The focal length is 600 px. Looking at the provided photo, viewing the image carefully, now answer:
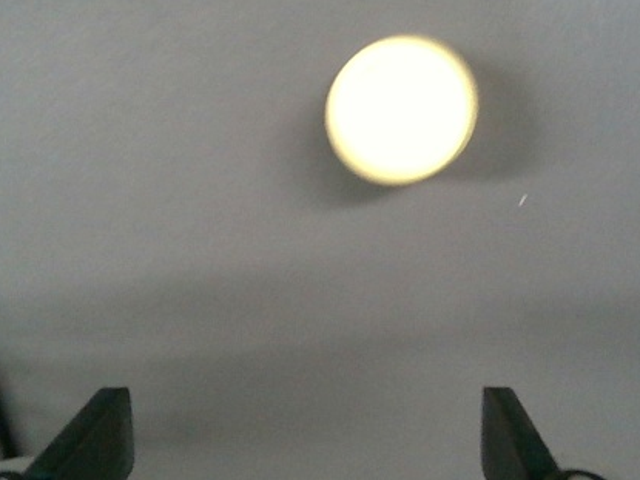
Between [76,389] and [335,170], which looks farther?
[76,389]

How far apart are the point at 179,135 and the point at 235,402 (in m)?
0.16

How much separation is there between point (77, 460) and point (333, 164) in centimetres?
22.7

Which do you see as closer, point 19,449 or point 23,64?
point 23,64

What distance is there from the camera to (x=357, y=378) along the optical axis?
0.35 m

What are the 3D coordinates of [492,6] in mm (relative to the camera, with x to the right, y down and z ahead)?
(89, -121, 299)

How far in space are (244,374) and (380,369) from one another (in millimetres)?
81

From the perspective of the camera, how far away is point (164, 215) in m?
0.35

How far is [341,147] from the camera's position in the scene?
0.25 meters

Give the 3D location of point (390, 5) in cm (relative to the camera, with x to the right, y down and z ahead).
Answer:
(3.7, -12.3, 30.5)

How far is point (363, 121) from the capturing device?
0.24m

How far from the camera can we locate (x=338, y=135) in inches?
9.77

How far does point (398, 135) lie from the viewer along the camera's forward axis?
0.24 metres

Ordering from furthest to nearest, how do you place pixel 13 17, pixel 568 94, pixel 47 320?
pixel 47 320
pixel 13 17
pixel 568 94

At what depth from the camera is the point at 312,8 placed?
31.0 centimetres

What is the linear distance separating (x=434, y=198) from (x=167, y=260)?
0.16m

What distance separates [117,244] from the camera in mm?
354

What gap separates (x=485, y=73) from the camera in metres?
0.31

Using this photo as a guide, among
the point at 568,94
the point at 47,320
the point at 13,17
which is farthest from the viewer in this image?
the point at 47,320

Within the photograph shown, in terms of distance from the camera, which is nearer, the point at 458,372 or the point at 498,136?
the point at 498,136

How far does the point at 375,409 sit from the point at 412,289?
0.251 ft

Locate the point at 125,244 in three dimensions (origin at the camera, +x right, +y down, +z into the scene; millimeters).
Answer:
(-114, 2, 353)

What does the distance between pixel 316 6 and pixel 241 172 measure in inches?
3.89
